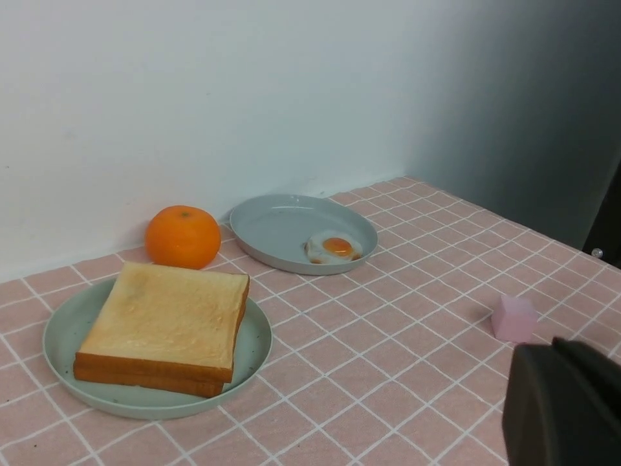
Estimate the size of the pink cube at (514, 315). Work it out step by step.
True span: about 5.0 cm
Edges: (510, 341), (517, 297)
Apparent span = sqrt((517 - 510)^2 + (341 - 297)^2) = 45 px
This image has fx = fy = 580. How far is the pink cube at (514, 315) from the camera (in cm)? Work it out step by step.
Depth = focal length * true span / apparent span = 580 * 5.0 / 45 = 64.4 cm
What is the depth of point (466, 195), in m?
1.24
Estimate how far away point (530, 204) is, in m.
1.52
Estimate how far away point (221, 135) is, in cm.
70.4
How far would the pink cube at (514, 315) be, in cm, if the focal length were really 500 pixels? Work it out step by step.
Depth = focal length * true span / apparent span = 500 * 5.0 / 45 = 55.6 cm
